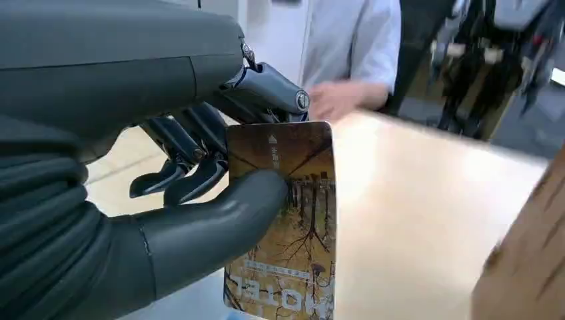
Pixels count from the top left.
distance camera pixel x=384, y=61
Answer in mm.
636 millimeters.
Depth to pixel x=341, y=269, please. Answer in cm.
24.2 centimeters.
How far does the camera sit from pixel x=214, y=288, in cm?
21.5 centimeters.
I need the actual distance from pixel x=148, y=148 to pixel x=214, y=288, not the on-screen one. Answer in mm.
248 millimeters.
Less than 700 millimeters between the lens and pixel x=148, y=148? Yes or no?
Yes.
